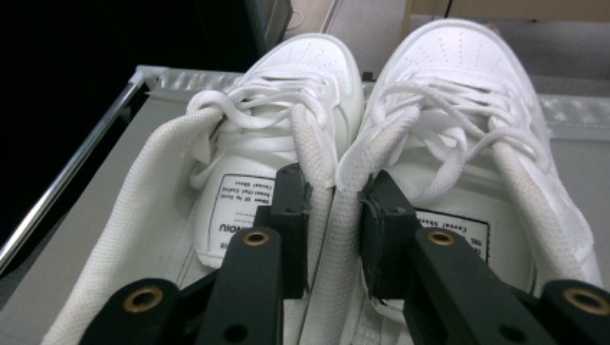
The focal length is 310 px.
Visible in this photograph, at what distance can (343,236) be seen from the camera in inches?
3.75

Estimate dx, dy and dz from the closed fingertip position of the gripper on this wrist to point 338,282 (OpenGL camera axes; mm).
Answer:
(2, -27, 17)

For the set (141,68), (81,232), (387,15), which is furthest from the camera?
(387,15)

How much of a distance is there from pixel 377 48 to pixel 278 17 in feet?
1.734

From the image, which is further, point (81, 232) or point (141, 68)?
point (141, 68)

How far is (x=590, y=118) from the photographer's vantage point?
244 mm

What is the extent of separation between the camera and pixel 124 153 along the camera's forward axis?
268 mm

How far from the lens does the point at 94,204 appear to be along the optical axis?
0.240 metres

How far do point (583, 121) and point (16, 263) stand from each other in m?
0.444

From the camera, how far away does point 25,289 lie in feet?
0.676

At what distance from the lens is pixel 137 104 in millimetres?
314

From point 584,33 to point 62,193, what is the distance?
2043 mm

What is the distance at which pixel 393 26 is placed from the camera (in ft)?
5.337

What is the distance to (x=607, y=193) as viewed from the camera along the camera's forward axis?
214mm

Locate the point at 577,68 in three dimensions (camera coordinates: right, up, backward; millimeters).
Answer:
(1184, 451, -1346)

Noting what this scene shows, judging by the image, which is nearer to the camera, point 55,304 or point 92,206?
point 55,304

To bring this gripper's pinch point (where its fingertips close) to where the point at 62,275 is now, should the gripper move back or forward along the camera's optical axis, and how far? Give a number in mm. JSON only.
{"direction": "forward", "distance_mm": 97}

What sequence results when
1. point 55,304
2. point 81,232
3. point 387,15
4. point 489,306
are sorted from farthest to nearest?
point 387,15, point 81,232, point 55,304, point 489,306

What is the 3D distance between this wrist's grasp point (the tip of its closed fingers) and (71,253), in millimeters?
209

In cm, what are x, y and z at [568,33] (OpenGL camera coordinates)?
(125.1, 65.5, -146.9)

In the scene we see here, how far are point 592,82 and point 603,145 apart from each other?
4.858 ft

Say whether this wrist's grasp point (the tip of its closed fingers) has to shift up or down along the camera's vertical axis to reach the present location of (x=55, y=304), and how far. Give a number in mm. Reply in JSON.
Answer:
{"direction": "down", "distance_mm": 78}

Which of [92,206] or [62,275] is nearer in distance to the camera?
[62,275]

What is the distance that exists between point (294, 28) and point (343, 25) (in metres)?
0.273

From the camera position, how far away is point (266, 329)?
0.051 m

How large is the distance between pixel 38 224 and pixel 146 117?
4.72 inches

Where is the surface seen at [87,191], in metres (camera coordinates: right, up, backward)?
(-0.173, -0.016, -0.247)
